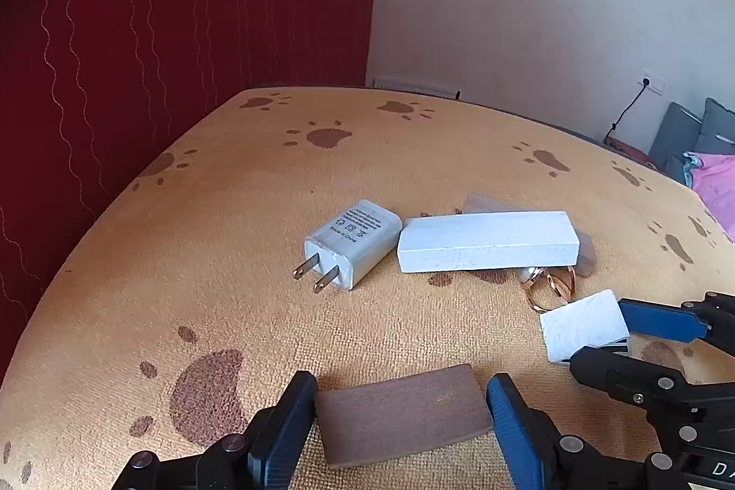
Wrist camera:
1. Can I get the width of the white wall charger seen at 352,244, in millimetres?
31 mm
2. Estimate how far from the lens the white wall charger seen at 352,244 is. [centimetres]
15.0 cm
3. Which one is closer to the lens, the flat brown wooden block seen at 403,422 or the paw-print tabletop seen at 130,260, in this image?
The flat brown wooden block
